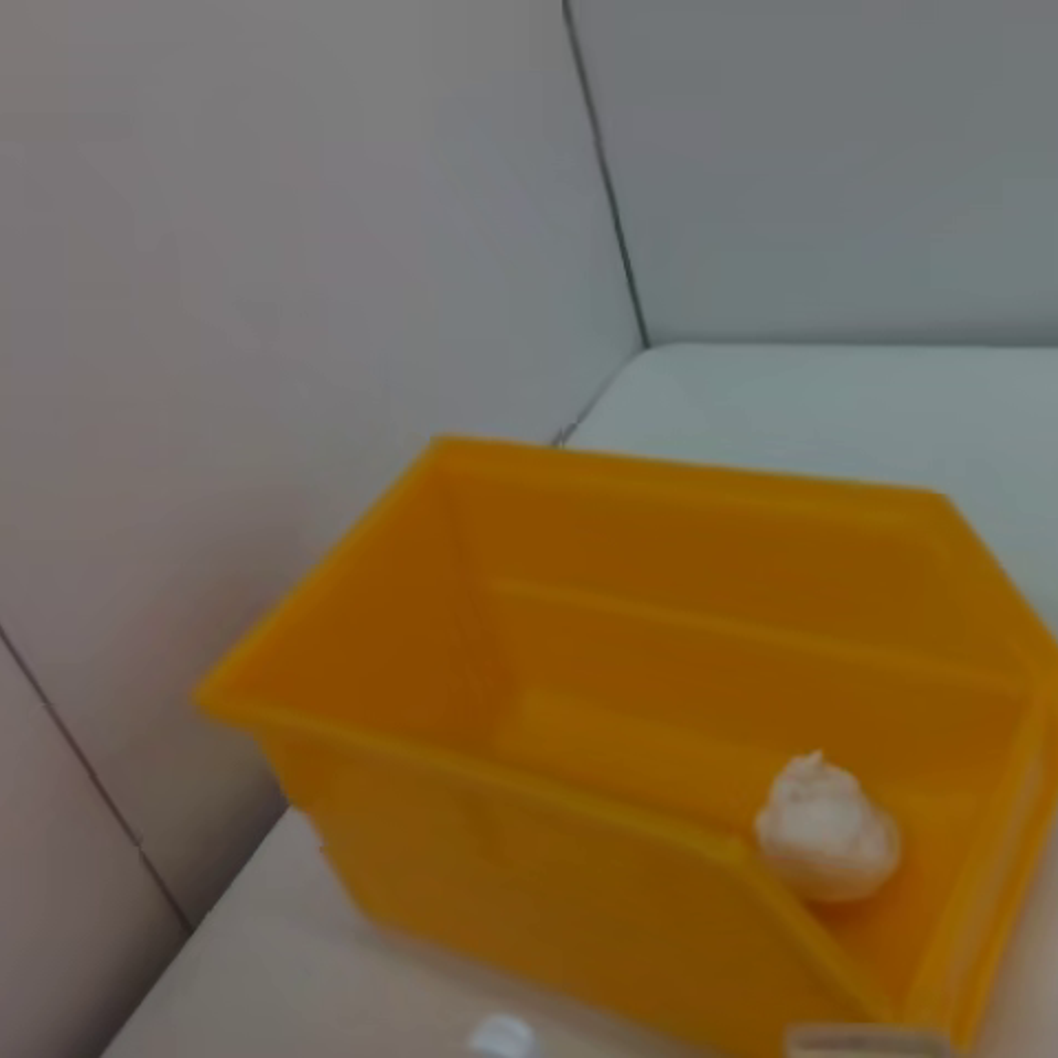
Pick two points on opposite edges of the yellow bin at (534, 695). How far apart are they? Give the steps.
Actual size ≈ 23.3 cm
Edges: (305, 583), (1039, 849)
Apparent size = √((1039 − 305)² + (849 − 583)²) = 781 px
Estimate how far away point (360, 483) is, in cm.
56.5
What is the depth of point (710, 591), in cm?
44.1
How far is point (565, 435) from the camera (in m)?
0.697
